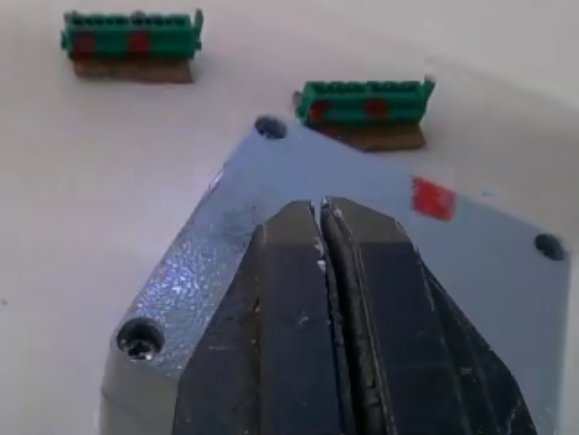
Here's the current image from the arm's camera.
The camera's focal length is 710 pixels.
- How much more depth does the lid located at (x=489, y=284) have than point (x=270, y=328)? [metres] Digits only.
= 0.081
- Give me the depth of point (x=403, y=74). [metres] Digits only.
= 0.281
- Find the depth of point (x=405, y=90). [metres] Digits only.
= 0.245
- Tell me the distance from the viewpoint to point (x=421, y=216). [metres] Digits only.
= 0.154
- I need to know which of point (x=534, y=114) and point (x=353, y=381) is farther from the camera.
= point (x=534, y=114)
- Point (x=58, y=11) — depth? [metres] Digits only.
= 0.258
